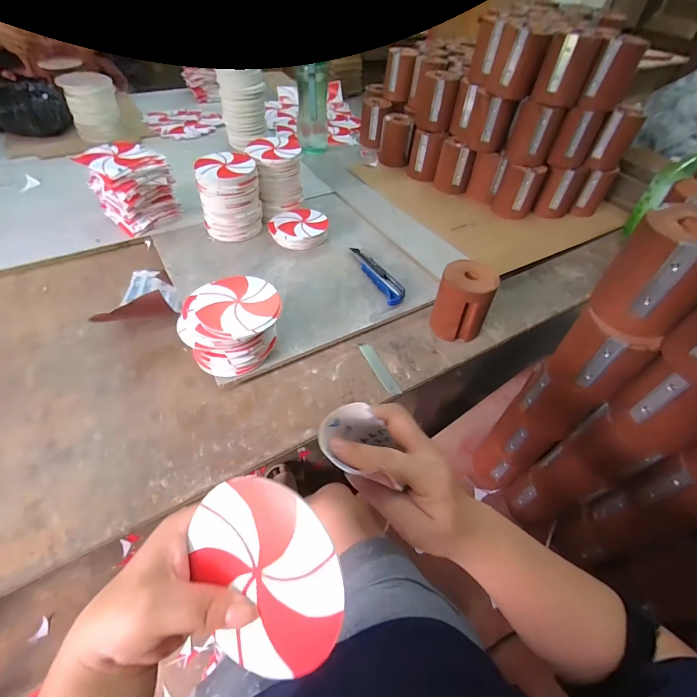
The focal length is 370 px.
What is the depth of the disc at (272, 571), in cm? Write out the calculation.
Edge pixels: (268, 478), (268, 679)
Physical size ≈ 10.8 cm
Size in pixels = 679 − 478 = 201 px
Distance = focal length × physical size / size in pixels = 370 × 10.8 / 201 = 19.9 cm
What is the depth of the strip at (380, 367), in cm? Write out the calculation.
Edge pixels: (363, 344), (397, 395)
Physical size ≈ 8.9 cm
Size in pixels = √((397 − 363)² + (395 − 344)²) = 61 px
Distance = focal length × physical size / size in pixels = 370 × 8.9 / 61 = 54.0 cm
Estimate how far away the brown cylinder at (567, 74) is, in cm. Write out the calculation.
Edge pixels: (582, 31), (551, 106)
Physical size ≈ 14.7 cm
Size in pixels = √((582 − 551)² + (106 − 31)²) = 81 px
Distance = focal length × physical size / size in pixels = 370 × 14.7 / 81 = 67.1 cm
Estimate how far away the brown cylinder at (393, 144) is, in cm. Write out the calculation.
Edge pixels: (400, 113), (391, 167)
Physical size ≈ 13.8 cm
Size in pixels = √((400 − 391)² + (167 − 113)²) = 55 px
Distance = focal length × physical size / size in pixels = 370 × 13.8 / 55 = 92.8 cm
